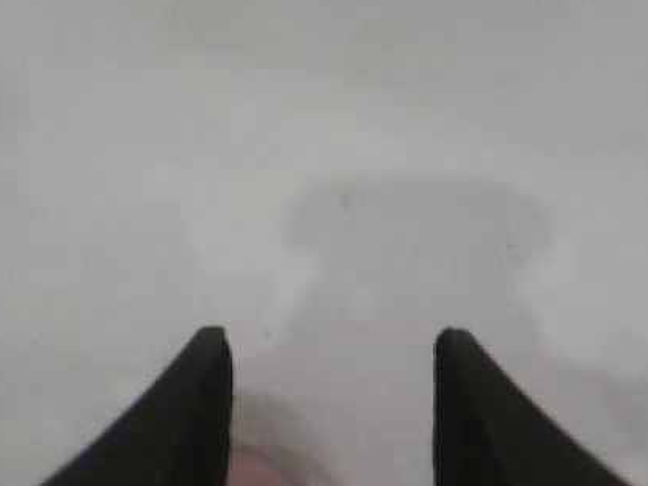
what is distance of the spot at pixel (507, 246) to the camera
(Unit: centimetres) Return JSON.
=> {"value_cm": 25.2}
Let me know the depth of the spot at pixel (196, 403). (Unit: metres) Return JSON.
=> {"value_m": 0.097}
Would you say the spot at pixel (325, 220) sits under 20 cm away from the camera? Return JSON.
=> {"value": false}
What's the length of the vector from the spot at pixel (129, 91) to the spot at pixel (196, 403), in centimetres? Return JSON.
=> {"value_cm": 19.6}
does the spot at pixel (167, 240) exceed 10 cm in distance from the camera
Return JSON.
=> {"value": true}
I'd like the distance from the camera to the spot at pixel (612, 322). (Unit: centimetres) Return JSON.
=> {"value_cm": 24.6}
